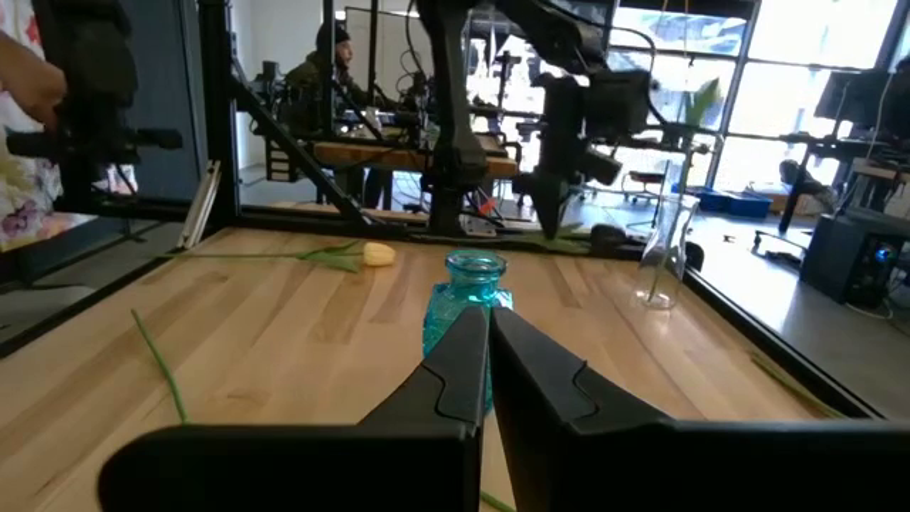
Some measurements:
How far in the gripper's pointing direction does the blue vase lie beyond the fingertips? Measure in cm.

21.5 centimetres.

